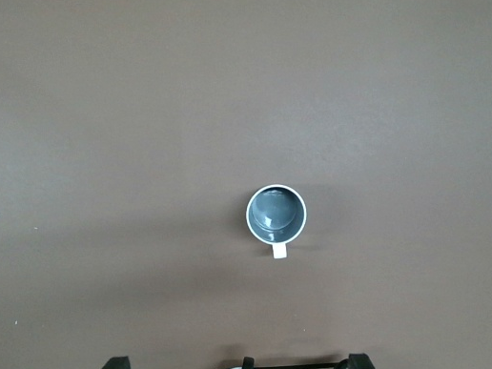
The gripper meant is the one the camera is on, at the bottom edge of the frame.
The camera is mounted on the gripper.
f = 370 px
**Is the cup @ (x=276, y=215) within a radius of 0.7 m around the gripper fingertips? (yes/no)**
yes

